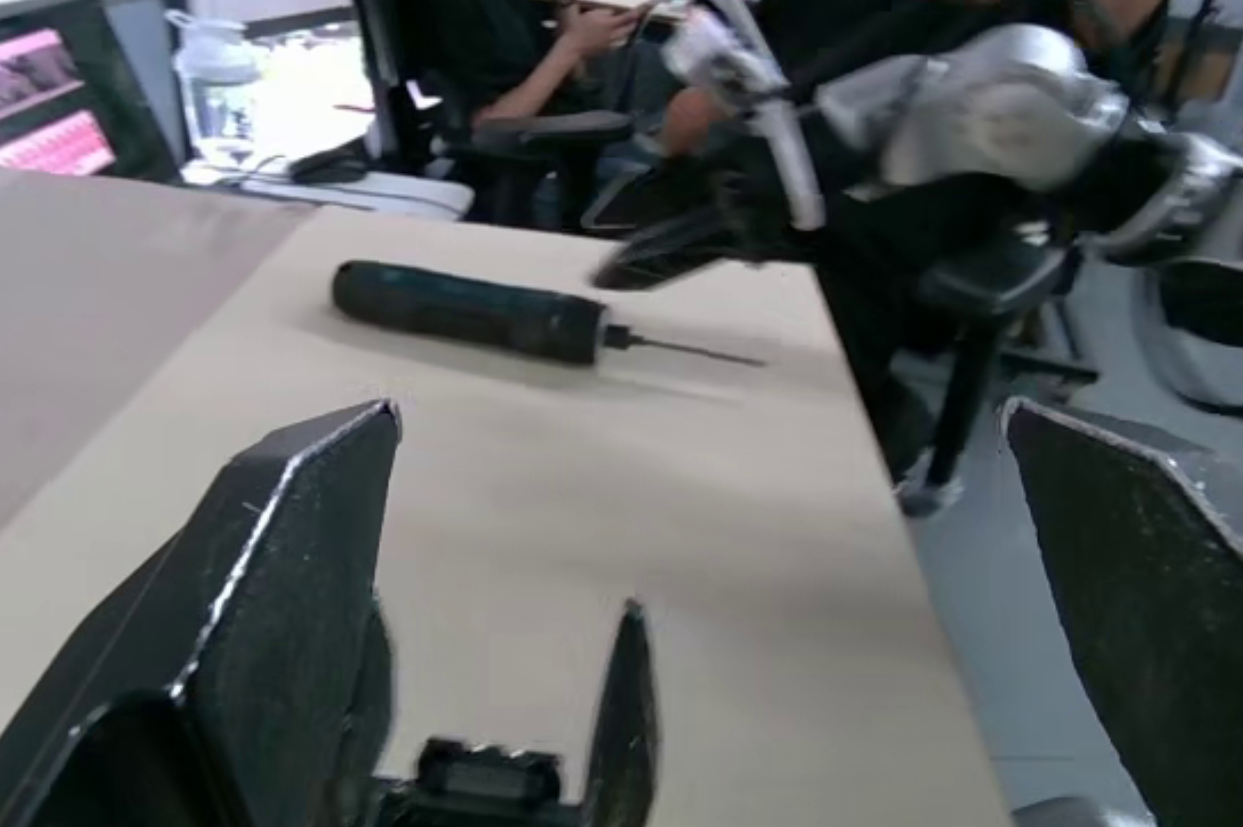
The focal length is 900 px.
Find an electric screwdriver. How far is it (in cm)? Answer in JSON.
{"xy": [547, 325], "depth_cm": 52.8}
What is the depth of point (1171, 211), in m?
0.39
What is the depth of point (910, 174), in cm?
42.5
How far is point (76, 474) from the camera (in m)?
0.40
